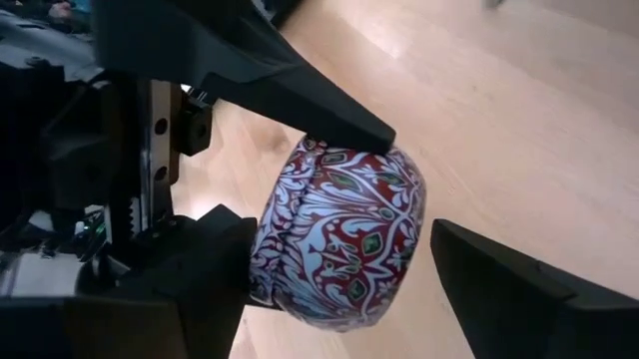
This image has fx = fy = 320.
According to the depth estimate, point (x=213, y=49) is 0.082 m from the camera.
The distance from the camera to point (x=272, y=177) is 0.377 m.
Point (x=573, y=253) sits 0.181 m from the camera.
